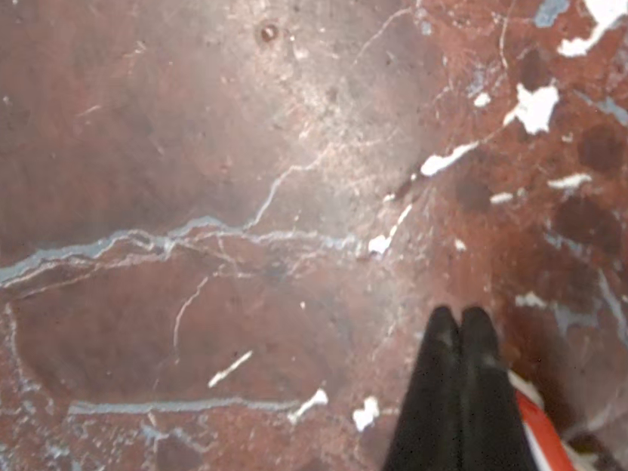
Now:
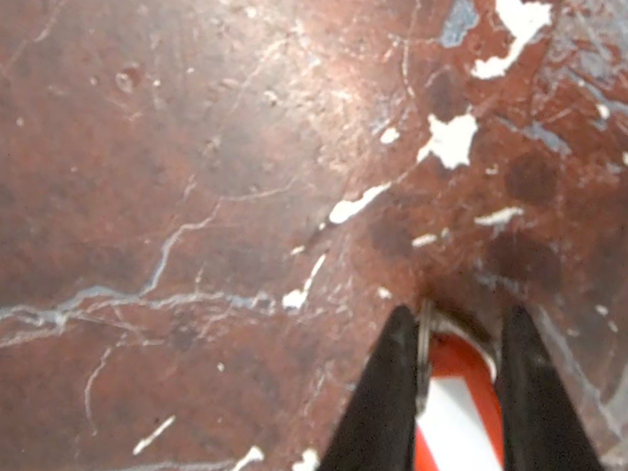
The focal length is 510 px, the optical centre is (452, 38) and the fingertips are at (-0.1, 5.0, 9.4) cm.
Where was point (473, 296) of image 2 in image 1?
[540, 254]
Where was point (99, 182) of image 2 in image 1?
[227, 121]
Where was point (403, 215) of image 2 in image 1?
[486, 173]
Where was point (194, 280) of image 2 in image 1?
[293, 218]
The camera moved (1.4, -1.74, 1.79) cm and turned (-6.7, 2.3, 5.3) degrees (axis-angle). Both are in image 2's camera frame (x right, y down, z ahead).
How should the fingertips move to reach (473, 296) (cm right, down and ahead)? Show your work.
Match in image 1: (540, 254)
Lens distortion: small
Corrected for the turn = (540, 254) rotated by (6.7, -2.3, -5.3) degrees = (532, 178)
Shift in y = 178 − 296 = -118 px
Pixels from centre = 178 − 38 = 140 px
Depth = (focal length × move down − pixels from centre × move ahead) / shift = (510 × (-1.74) − 140 × 1.79) / (-118) = (-887.4 − 250.6) / (-118) = -1138 / (-118) = 9.6 cm
Right of the camera ≈ 0.4 cm
Down from the camera ≈ 4.6 cm
Offset = (right, down, depth) − fingertips = (0.4, 4.6, 9.6) − (-0.1, 5.0, 9.4) = (0.5, -0.4, 0.2) cm
Would the fingertips close on that exact spot? yes
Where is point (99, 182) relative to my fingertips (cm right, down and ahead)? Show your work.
Match in image 1: (227, 121)
Lens distortion: small
Corrected for the turn = (227, 121) rotated by (6.7, -2.3, -5.3) degrees = (212, 83)
Shift in x = 212 − 99 = 113 px
Pixels from centre = 212 − 452 = -240 px
Depth = (focal length × move right − pixels from centre × move ahead) / shift = (510 × 1.4 − (-240) × 1.79) / 113 = (714 − (-429.6)) / 113 = 1143.6 / 113 = 10.1 cm
Right of the camera ≈ -7.0 cm
Down from the camera ≈ 2.7 cm
Offset = (right, down, depth) − fingertips = (-7.0, 2.7, 10.1) − (-0.1, 5.0, 9.4) = (-6.9, -2.3, 0.7) cm
Would the fingertips close on that exact spot? no
